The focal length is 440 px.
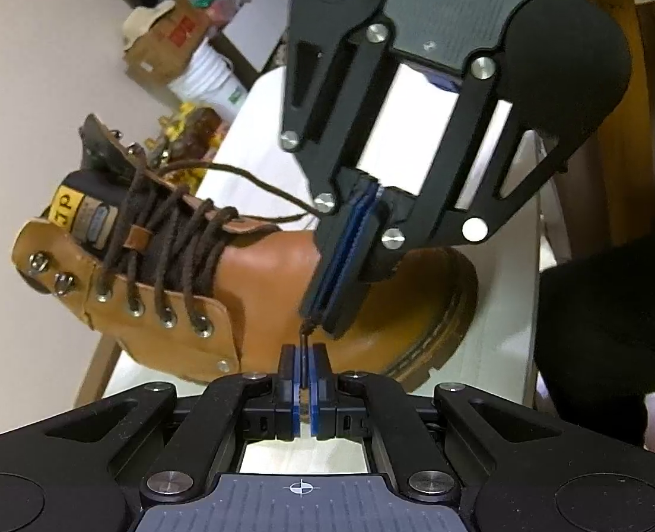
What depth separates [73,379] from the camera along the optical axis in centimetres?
175.8

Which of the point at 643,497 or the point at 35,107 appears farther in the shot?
the point at 35,107

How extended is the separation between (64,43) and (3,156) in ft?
2.232

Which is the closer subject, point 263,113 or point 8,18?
point 263,113

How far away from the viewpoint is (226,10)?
88.16 inches

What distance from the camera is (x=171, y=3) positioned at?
1.951 meters

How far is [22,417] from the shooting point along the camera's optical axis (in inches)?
59.69

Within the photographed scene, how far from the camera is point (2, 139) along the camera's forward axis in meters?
1.511

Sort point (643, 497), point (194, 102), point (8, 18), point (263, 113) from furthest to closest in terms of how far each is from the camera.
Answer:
point (194, 102)
point (8, 18)
point (263, 113)
point (643, 497)

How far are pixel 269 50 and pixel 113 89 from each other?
3.271 feet

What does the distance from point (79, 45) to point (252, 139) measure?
6.272 feet

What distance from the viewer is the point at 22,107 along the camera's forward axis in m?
1.589

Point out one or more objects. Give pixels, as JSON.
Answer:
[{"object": "dark brown braided lace", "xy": [263, 187]}, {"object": "tan leather work boot", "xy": [239, 294]}]

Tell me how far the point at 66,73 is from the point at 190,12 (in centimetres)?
74.5

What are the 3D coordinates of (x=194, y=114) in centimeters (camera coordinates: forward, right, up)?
(204.1, -64.0, 73.8)

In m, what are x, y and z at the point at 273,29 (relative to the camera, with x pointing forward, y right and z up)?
(2.576, -0.325, 1.500)

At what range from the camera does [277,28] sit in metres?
2.606

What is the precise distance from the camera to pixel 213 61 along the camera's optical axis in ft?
7.101
